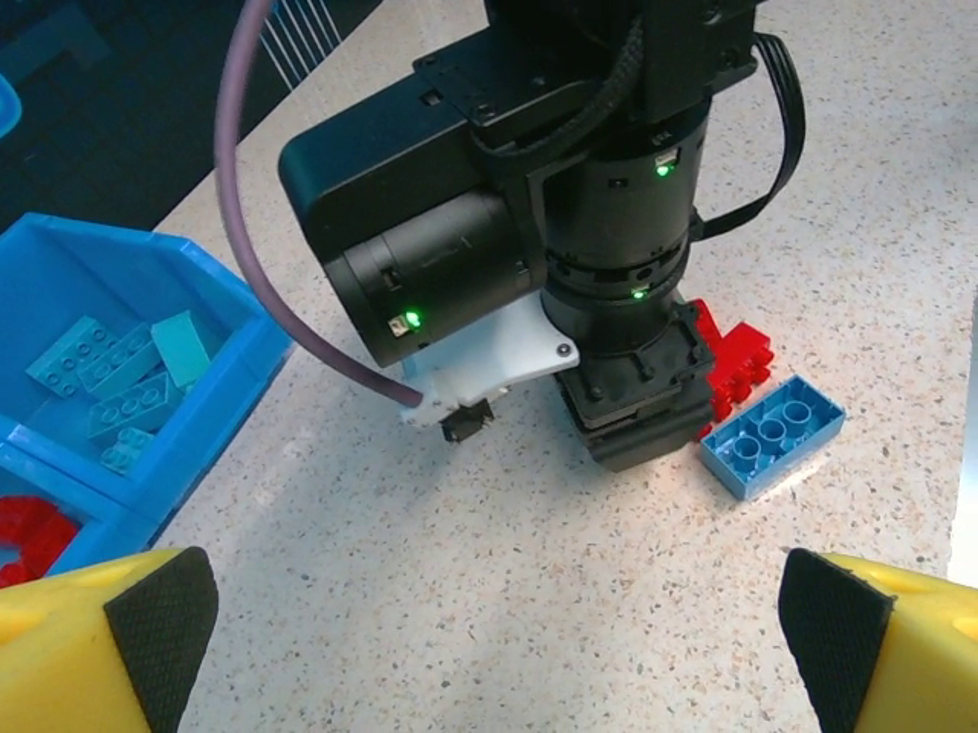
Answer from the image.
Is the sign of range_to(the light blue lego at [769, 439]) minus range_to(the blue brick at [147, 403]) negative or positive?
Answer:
negative
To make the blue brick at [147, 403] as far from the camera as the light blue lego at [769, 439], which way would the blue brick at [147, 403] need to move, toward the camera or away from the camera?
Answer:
toward the camera
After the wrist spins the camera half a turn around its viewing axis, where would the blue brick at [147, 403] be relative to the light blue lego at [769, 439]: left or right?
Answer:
right
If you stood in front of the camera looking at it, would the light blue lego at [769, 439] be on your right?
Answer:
no
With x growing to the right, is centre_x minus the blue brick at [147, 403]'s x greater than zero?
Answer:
yes
